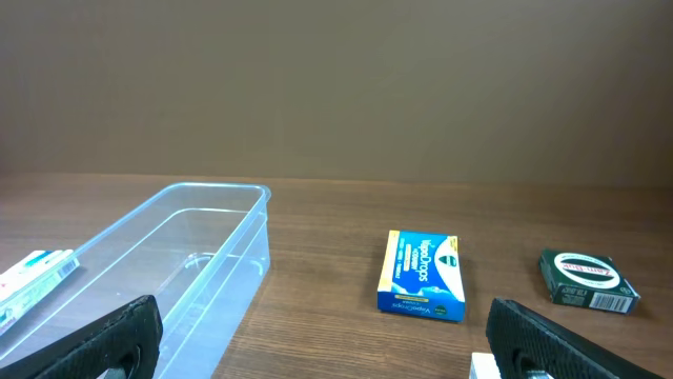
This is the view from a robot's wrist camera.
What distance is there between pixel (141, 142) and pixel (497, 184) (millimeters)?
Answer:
682 millimeters or so.
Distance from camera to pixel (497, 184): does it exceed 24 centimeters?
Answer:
yes
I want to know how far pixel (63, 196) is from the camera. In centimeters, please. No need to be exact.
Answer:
64 centimeters.
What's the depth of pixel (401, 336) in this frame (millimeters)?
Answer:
Approximately 315 millimeters.
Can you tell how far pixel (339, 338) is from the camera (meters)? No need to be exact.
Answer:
It's 0.32 meters away.
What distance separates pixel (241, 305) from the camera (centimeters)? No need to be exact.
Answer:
It's 34 centimeters away.
